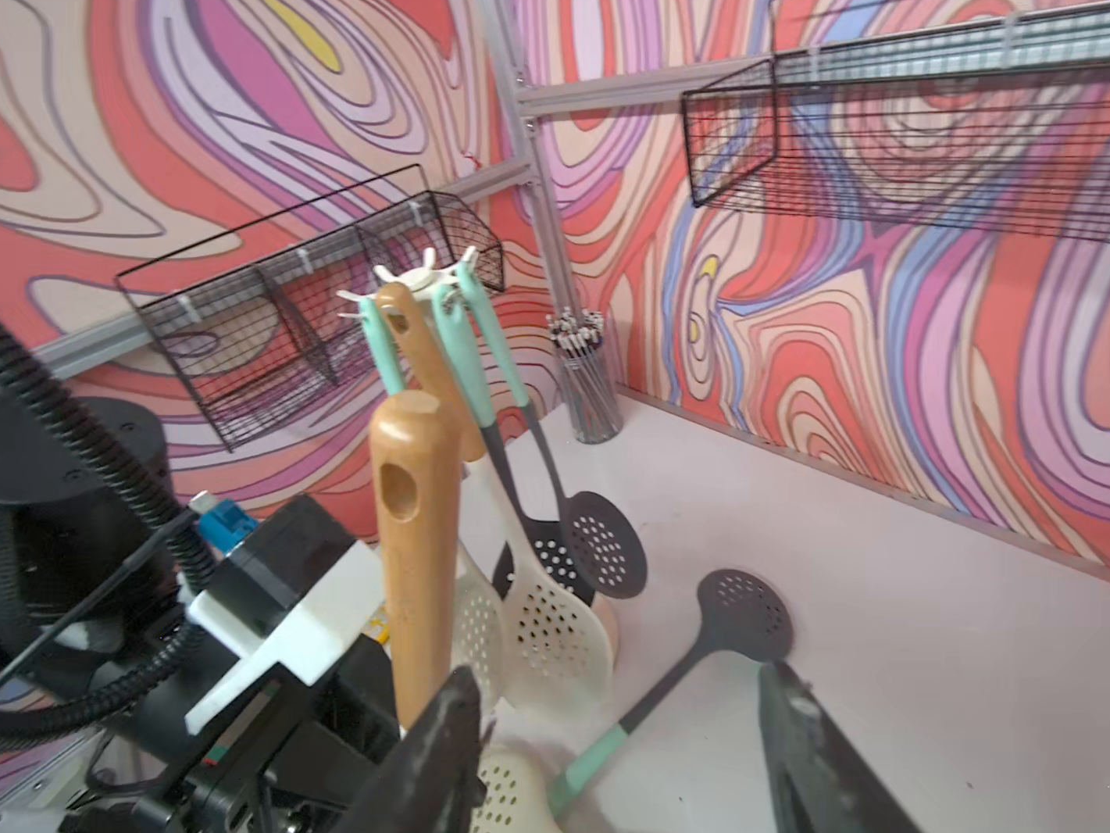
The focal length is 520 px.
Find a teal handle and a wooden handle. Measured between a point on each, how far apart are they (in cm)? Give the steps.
Teal handle: pixel (471, 286), depth ≈ 34.4 cm
Wooden handle: pixel (414, 432), depth ≈ 12.7 cm
Gap across the image ≈ 8.7 cm
Depth gap = 34.4 - 12.7 = 21.7 cm
Distance = √(gap across the image² + depth gap²) = √(8.7² + 21.7²) = 23.4 cm
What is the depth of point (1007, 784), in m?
0.412
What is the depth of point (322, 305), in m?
0.673
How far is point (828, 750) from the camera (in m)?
0.071
